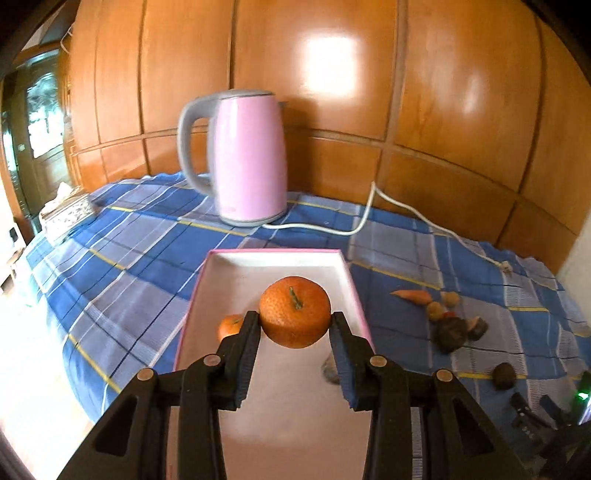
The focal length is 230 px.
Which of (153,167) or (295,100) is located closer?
(295,100)

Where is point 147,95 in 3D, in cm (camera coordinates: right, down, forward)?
(-46.8, -51.8, 46.9)

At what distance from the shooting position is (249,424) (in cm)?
16.0

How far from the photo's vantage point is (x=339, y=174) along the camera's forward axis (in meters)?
0.49

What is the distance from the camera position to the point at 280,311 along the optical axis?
0.10m

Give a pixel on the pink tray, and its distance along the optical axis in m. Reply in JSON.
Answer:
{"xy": [289, 394], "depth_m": 0.187}

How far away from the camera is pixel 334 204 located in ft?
1.59

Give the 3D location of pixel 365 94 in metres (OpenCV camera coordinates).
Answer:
(0.149, -0.336, 0.363)

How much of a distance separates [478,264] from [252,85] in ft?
2.06

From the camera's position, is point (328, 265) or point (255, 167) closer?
point (328, 265)

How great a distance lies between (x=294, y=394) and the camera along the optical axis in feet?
0.61

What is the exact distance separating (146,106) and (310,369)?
829 millimetres

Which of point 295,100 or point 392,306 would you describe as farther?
point 295,100

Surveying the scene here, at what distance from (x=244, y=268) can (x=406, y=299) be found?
0.24m

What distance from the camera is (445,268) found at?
0.35 meters

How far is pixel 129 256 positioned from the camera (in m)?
0.33

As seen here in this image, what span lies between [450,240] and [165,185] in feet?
2.48

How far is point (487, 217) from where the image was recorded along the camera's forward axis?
1.345 ft

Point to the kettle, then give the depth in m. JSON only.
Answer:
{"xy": [248, 159], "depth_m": 0.336}
